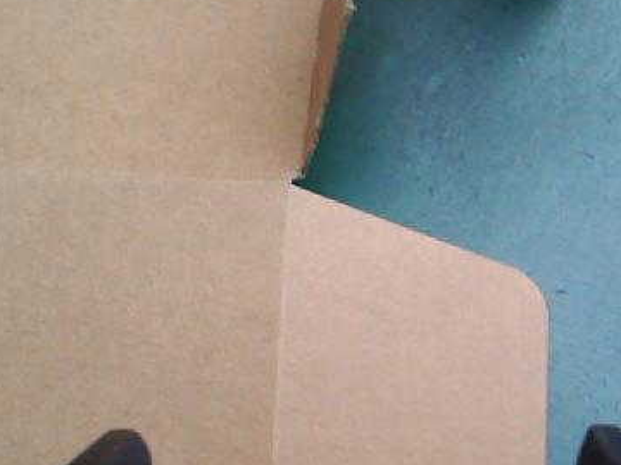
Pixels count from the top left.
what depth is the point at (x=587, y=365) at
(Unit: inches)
Seen from the camera, the point at (x=587, y=365) lies at a depth of 12.4 in.
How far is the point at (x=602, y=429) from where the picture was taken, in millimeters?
In this image, the depth of the point at (x=602, y=429) is roughly 116 mm.
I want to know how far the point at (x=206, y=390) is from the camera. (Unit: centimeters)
The depth of the point at (x=206, y=390) is 33.0 cm.
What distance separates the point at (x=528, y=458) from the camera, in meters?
Measured from the camera, the point at (x=528, y=458) is 0.307 m away.
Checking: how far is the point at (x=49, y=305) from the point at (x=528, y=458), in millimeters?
The 3D distance between the point at (x=49, y=305) and the point at (x=528, y=458) comes to 196 mm.
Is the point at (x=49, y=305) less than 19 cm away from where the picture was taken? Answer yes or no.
No.
